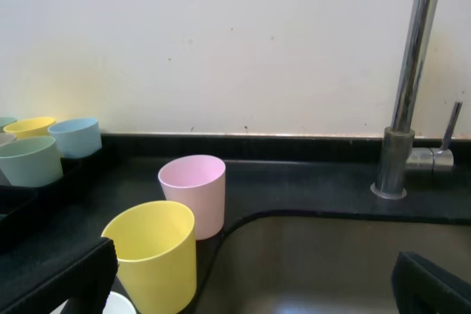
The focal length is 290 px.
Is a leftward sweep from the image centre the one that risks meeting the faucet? No
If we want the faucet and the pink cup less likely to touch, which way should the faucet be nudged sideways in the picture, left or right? Right
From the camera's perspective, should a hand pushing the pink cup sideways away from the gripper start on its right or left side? Right
